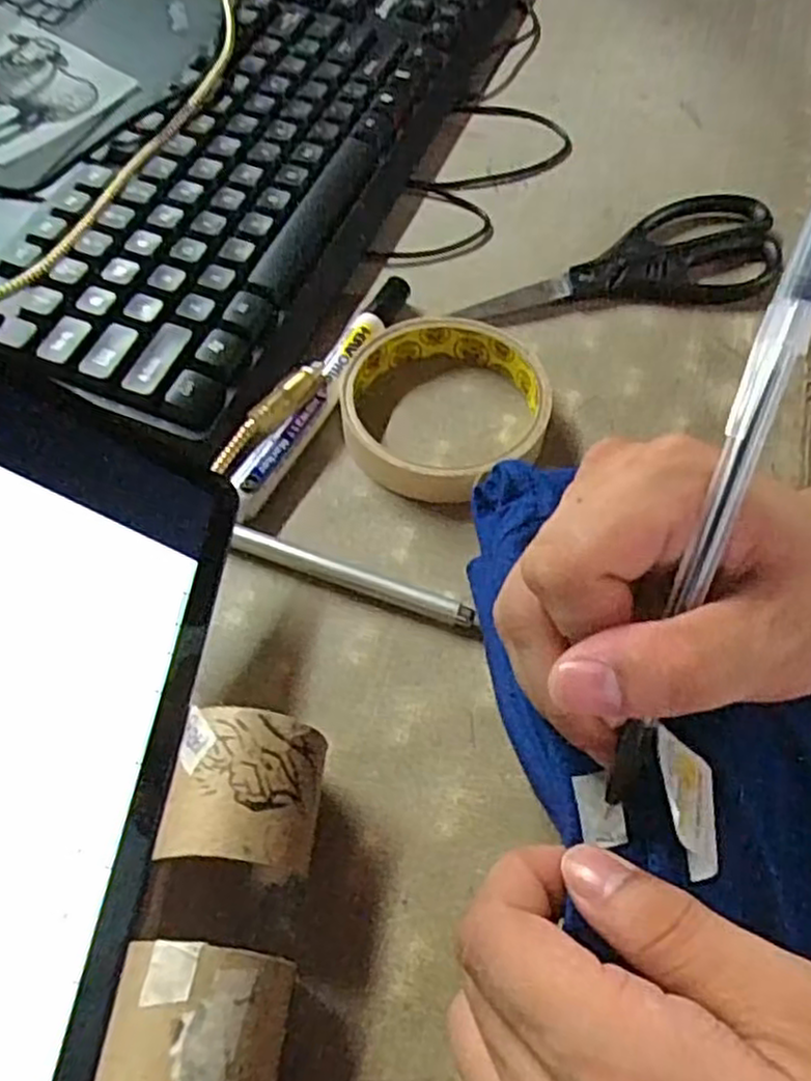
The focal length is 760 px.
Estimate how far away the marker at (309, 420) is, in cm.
32.2
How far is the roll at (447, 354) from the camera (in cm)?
31.3
